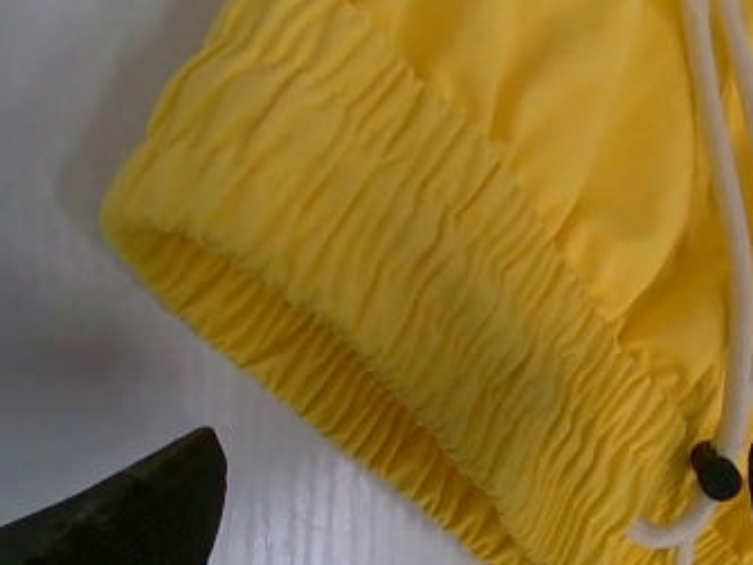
Lateral offset, tool tip to the yellow fabric @ (419, 187)?
Answer: Left: 0.9 centimetres.
Along the gripper's pointing direction, would the yellow fabric @ (419, 187) lie beyond a 2 centimetres advance?
A: No
B: Yes
Answer: B
